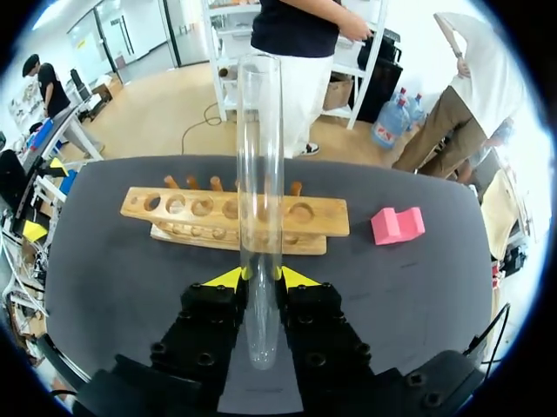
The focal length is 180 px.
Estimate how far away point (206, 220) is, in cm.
15.6
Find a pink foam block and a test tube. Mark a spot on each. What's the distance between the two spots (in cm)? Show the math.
Pink foam block: pixel (393, 228), depth ≈ 20.3 cm
Test tube: pixel (259, 93), depth ≈ 8.0 cm
Difference in the image plane ≈ 19.4 cm
Depth difference = 20.3 − 8.0 = 12.3 cm
Total distance = √(difference in the image plane² + depth difference²) = √(19.4² + 12.3²) = 23.0 cm
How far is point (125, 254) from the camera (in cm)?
21.4
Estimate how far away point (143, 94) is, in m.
1.93
